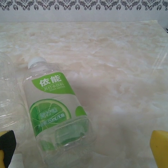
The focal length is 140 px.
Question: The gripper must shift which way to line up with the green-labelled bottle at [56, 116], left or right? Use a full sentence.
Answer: Horizontally, the green-labelled bottle at [56, 116] is offset from the gripper to the left.

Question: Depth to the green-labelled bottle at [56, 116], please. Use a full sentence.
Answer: From the viewpoint of this photo, the green-labelled bottle at [56, 116] is 13.5cm away.

